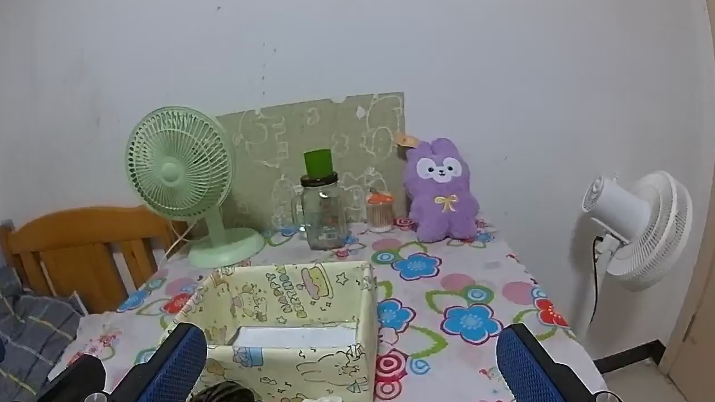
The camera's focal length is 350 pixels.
Taking the purple plush as the reference point, is the pale yellow cartoon-print fabric box located at (x=309, y=294) to the right or to the left in the picture? Left.
To bring the purple plush over to the pale yellow cartoon-print fabric box located at (x=309, y=294), does the robot need to move it down or up in the image? Down.
Would the purple plush be too wide to fit between fingers spread 80 mm apart? (yes/no) Yes.
Is the pale yellow cartoon-print fabric box located at (x=309, y=294) supposed to come closer to the camera or go farther from the camera to get to the purple plush? Farther.
